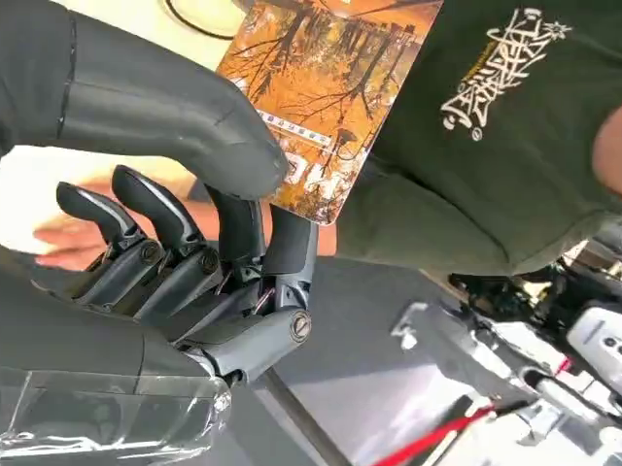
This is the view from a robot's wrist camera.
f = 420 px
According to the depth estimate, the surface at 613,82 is 47.7 centimetres from the camera.
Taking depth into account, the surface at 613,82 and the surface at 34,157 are 61.6 centimetres apart.
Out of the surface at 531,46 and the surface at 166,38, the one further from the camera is the surface at 531,46.
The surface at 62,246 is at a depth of 45.9 centimetres.
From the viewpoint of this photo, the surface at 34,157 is 40.5 centimetres away.
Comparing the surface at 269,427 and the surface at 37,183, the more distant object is the surface at 269,427.
